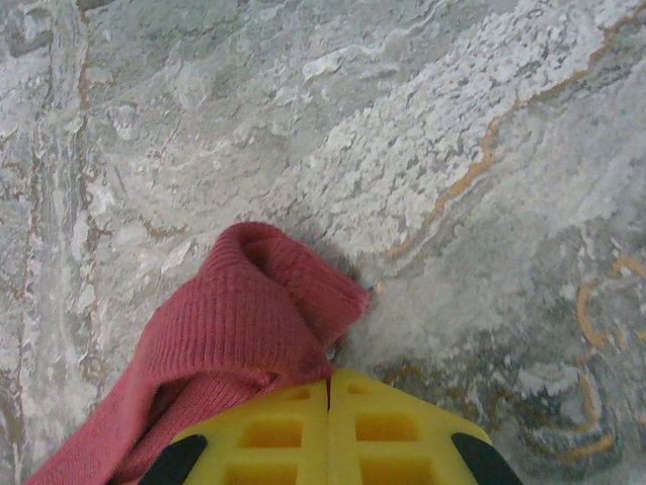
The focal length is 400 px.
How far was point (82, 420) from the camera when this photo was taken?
0.136 m

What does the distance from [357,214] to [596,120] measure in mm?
57

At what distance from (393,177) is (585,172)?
42 mm

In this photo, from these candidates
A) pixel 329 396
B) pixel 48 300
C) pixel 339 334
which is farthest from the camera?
pixel 48 300

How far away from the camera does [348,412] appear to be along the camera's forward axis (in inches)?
2.80

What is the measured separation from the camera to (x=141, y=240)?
13.0 cm

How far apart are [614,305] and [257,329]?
75mm

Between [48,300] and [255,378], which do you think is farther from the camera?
[48,300]

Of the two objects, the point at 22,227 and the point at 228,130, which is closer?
the point at 228,130

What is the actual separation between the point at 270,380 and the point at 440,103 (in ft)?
0.253

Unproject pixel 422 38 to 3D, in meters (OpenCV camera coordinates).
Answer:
(0.025, -0.051, 0.099)

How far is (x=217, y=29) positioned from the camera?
12.3cm

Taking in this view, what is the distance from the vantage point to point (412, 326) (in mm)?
96

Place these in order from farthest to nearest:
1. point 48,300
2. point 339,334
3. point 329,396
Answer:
point 48,300, point 339,334, point 329,396

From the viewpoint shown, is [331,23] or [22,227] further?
[22,227]

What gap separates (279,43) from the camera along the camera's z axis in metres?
0.114

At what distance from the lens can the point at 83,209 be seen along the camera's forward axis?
141 millimetres

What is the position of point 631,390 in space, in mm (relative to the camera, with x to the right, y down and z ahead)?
(63, 30, 80)

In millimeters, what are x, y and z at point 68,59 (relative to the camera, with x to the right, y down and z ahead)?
(-96, -69, 147)

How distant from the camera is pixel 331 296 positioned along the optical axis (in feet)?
0.324

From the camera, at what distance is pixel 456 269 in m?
0.093

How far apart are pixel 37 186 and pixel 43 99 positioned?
3.4 cm

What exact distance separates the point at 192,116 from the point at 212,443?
9.8cm
